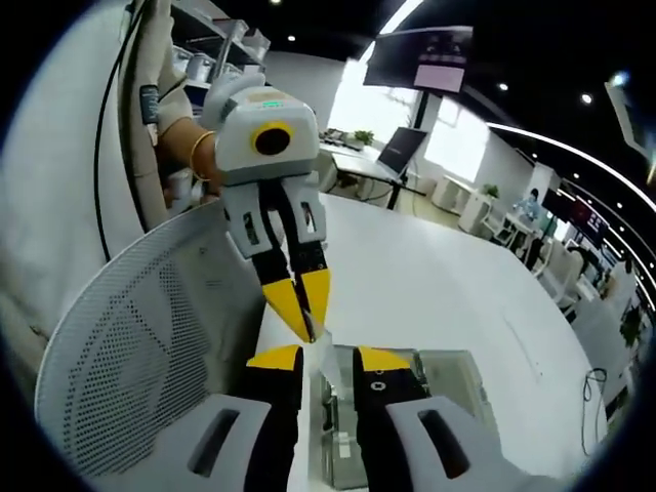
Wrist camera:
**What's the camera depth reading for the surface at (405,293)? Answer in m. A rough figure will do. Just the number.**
0.40

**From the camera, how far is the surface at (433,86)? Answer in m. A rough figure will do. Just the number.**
0.56

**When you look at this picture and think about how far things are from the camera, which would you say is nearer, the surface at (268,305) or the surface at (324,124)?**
surface at (268,305)

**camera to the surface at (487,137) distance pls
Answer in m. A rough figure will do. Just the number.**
3.78

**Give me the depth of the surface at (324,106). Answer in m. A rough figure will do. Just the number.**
3.84

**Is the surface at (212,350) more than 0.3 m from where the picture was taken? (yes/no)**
No

